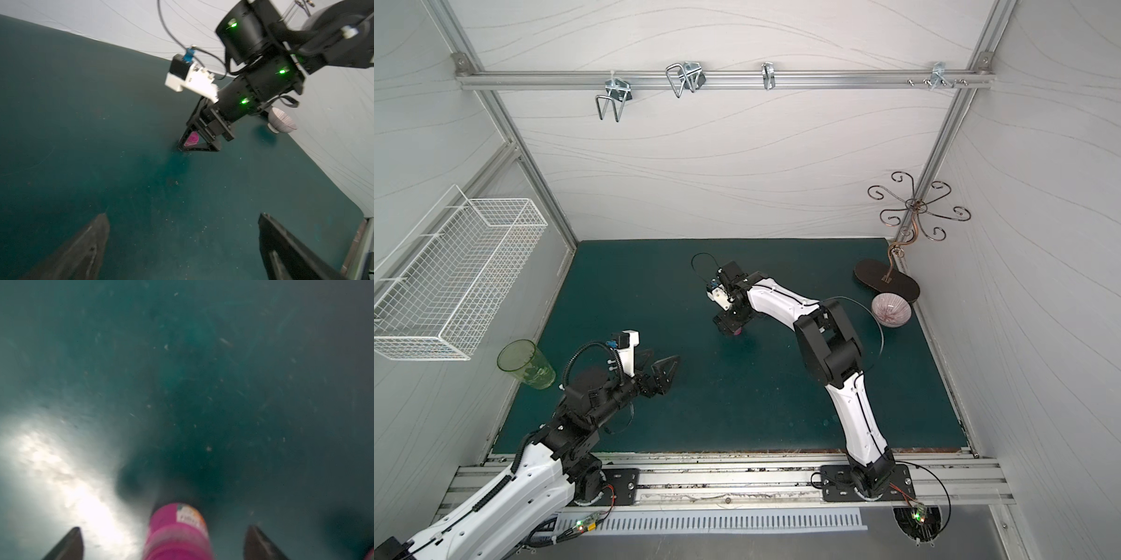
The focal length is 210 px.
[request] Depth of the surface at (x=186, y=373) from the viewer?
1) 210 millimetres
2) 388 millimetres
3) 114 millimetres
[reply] 3
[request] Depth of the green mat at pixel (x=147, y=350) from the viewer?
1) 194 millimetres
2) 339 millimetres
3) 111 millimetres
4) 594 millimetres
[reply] 3
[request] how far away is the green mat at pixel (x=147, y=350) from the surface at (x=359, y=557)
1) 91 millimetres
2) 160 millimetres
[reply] 2
